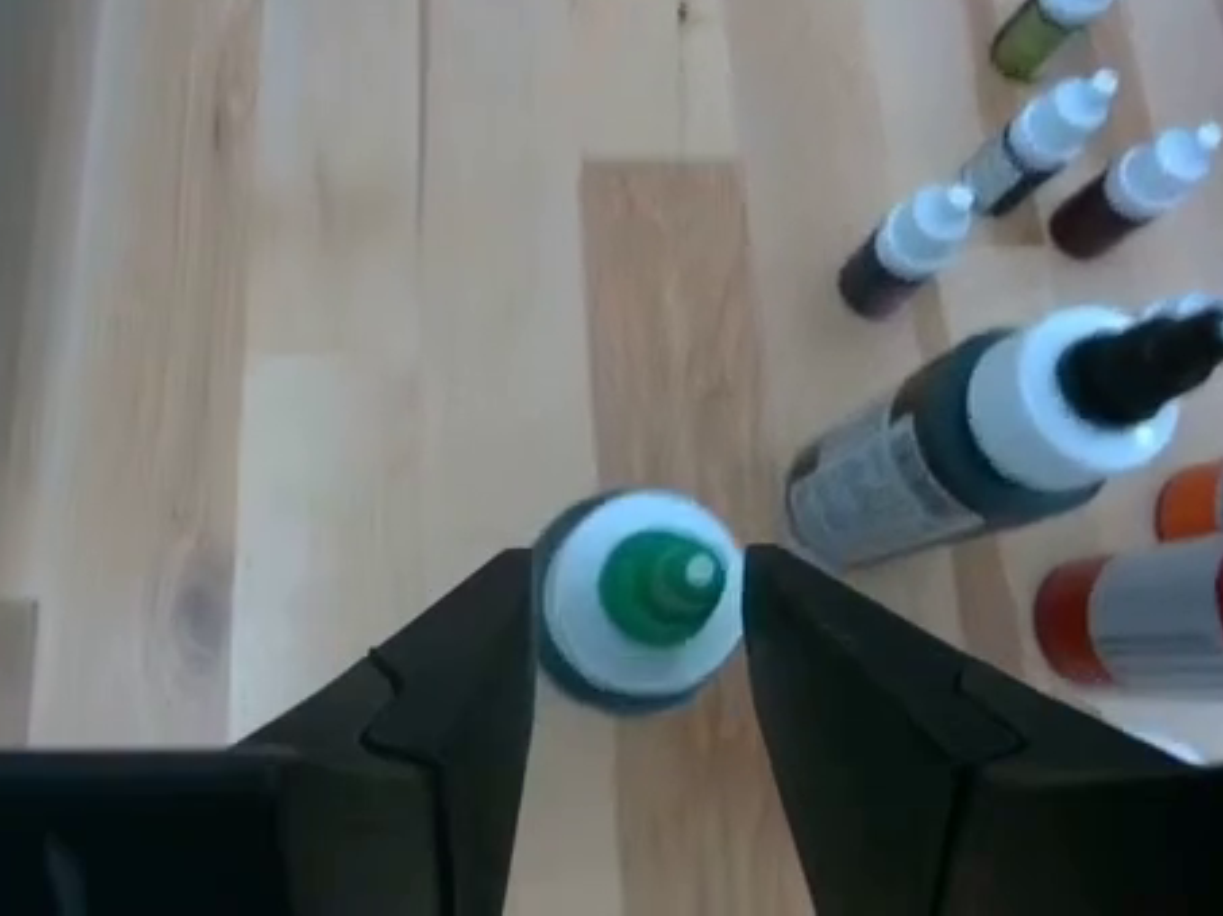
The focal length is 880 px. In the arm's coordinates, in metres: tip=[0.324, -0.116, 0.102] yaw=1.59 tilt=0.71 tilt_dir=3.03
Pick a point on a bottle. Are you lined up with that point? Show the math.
Bottle: at (1038, 412)
Going straight down, the gripper lands at: (648, 589)
Offset right in the image: about 0.063 m
Offset up in the image: about 0.029 m
Image right, in the arm's axes = (cos(yaw), sin(yaw)) = (cos(1.59), sin(1.59)) = (-0.019, 1.000)
Image up, in the arm's axes = (-sin(yaw), cos(yaw)) = (-1.000, -0.019)
Move = offset right * image right + offset up * image up = 0.063 * (-0.019, 1.000) + 0.029 * (-1.000, -0.019) = (-0.030, 0.062) m
Goal = tip + move = (0.324, -0.116) + (-0.030, 0.062) = (0.294, -0.054) m
Distance to move = sqrt((-0.030)^2 + 0.062^2) = 0.069 m
Lined up (within 0.02 m)? 0.069 >= 0.02, so no
